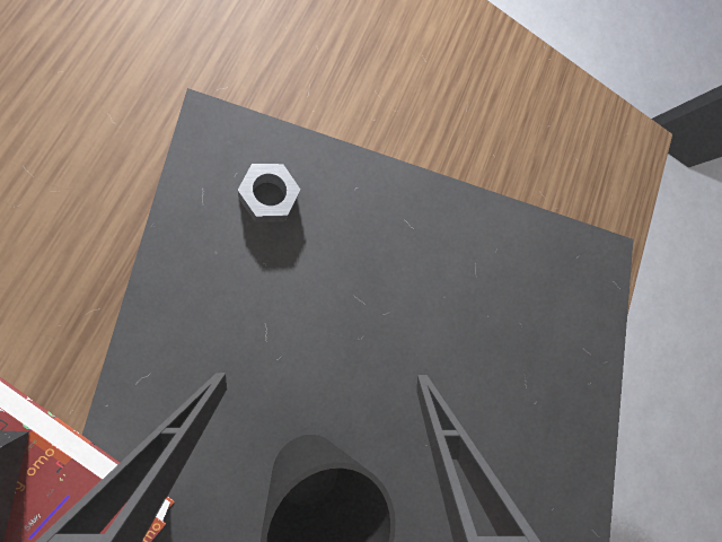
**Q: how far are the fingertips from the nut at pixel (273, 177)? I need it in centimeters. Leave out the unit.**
20.5

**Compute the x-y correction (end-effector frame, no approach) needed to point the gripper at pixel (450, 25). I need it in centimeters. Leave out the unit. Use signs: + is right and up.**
(9.9, 19.1)

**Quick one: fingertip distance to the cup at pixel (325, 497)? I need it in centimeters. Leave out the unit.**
21.1

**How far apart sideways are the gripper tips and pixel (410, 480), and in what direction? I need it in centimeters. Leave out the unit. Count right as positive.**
5.2

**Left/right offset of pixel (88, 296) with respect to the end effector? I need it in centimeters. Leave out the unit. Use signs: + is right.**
-16.9

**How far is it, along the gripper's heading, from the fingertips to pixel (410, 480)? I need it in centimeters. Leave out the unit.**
14.5

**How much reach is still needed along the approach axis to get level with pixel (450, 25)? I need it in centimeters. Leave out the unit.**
30.9

